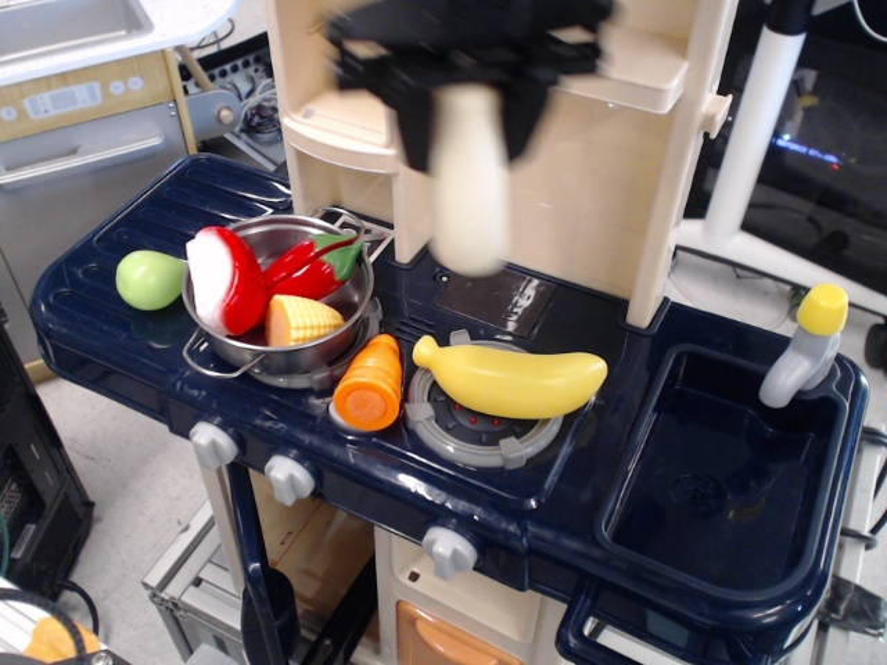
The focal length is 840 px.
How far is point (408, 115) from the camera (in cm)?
31.6
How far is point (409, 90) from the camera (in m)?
0.305
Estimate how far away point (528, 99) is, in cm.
31.7
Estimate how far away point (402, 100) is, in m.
0.308
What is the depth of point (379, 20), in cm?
29.4
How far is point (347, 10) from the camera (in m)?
0.295
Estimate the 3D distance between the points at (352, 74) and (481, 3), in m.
0.055
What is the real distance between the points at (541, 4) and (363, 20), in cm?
6.4
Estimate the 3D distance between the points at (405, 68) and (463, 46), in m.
0.024
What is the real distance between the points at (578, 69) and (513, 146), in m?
0.040
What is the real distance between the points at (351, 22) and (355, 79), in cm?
2.2
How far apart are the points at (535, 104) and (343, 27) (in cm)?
7.8
